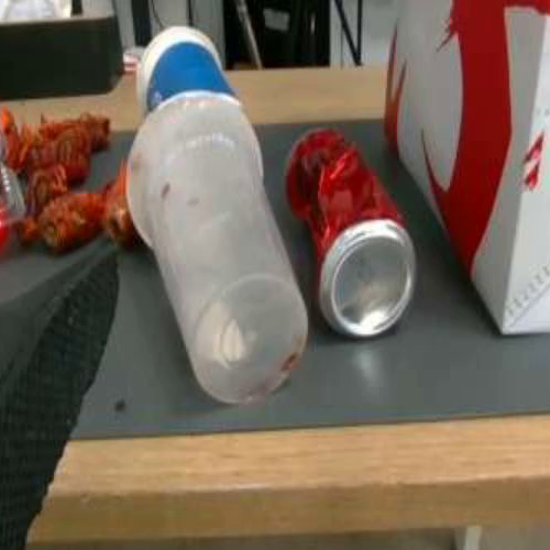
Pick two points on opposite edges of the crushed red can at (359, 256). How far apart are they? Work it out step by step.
Real span: about 13.7 cm
Edges: (322, 130), (382, 331)
Span in the image = sqrt((382 - 322)^2 + (331 - 130)^2) = 210 px
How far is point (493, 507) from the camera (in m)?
0.221
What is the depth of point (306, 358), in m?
0.285
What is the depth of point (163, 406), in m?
0.263
